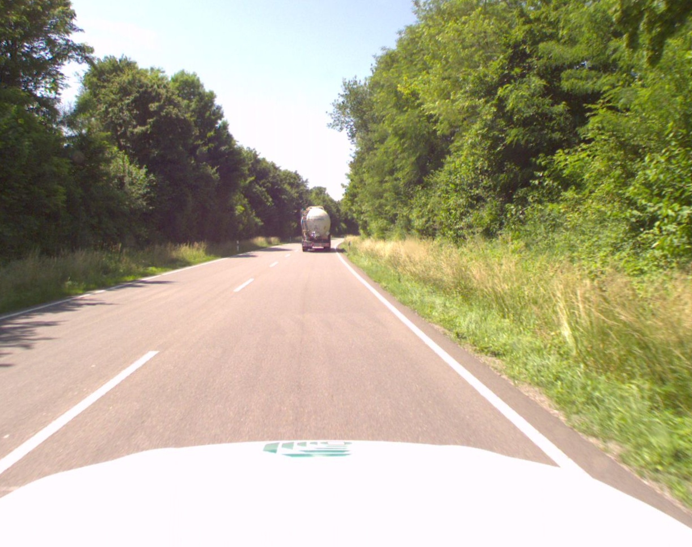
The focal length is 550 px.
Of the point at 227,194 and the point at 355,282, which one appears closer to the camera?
the point at 355,282

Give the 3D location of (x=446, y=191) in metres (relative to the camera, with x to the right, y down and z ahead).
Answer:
(4.02, -3.37, 22.91)

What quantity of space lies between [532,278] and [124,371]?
232 inches

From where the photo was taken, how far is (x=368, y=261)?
91.1 feet

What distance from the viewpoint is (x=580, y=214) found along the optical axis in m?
13.5

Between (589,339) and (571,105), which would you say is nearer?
(589,339)

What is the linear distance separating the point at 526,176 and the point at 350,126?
31.0 meters

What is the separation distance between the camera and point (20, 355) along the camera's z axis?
22.6 ft

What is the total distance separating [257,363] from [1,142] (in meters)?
16.9

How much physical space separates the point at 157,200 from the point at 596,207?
3115 centimetres

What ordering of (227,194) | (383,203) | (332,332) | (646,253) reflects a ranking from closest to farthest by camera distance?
(332,332)
(646,253)
(383,203)
(227,194)

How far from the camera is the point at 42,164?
2358 cm

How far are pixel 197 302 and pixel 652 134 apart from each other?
10.0m

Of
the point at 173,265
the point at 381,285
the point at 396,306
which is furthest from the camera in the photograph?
the point at 173,265

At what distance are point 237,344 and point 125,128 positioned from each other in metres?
37.1

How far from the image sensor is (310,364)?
657 centimetres

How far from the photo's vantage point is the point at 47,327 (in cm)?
908

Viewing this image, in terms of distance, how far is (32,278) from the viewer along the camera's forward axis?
1452 cm

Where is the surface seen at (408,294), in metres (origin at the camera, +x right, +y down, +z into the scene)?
(1.49, 0.49, 13.92)

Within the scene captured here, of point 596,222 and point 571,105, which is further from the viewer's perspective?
point 571,105

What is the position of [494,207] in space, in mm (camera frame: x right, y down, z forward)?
(4875, -2210, 18783)

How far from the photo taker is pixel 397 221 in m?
40.7

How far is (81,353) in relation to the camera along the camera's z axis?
23.2ft
